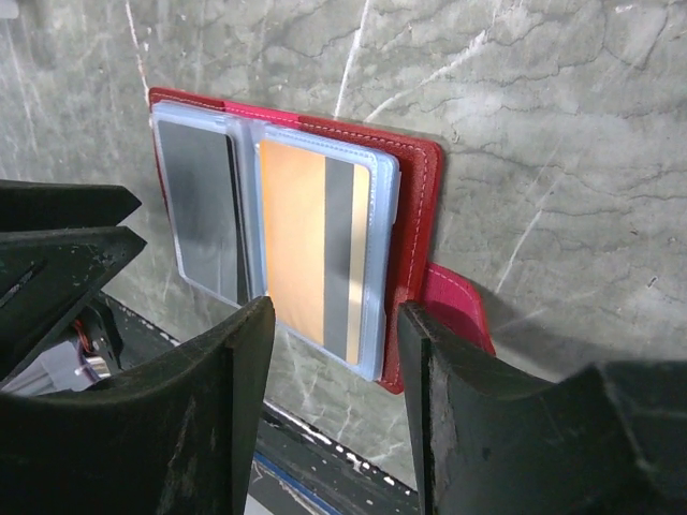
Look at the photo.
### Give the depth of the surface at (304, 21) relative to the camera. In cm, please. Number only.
14.3

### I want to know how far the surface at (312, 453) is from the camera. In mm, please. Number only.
247

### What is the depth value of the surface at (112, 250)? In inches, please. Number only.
7.1

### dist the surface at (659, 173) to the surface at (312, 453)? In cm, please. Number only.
22.3

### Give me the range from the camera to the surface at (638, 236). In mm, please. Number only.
106

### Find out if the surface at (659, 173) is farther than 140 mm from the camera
No

